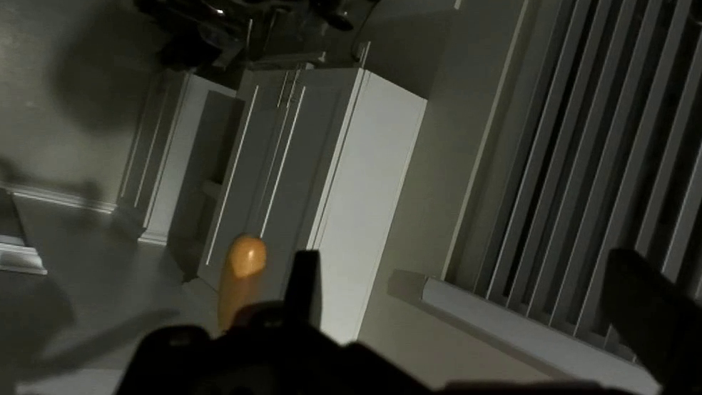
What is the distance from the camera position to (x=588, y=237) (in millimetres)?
1411

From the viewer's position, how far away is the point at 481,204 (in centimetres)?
174.1

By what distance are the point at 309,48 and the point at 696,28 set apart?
1.928 metres

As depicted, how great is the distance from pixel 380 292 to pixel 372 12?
1315 millimetres

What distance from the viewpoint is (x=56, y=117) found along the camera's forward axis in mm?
3347

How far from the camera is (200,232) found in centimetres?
332.2

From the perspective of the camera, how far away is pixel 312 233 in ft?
6.162

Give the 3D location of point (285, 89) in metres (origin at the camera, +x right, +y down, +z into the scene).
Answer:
(-0.287, -0.474, 2.346)

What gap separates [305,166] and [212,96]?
1.513 meters

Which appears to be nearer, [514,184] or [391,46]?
[514,184]

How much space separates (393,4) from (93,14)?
207.9 centimetres

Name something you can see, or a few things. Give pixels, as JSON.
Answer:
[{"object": "orange knob", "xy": [242, 277]}]

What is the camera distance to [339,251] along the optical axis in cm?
194.7

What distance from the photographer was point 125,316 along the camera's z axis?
188.3 cm

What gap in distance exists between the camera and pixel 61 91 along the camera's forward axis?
3345 millimetres

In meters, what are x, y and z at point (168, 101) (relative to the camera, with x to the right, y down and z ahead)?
(-1.139, -0.598, 3.338)

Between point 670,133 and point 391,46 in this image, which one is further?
point 391,46

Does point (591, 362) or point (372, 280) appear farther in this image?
point (372, 280)
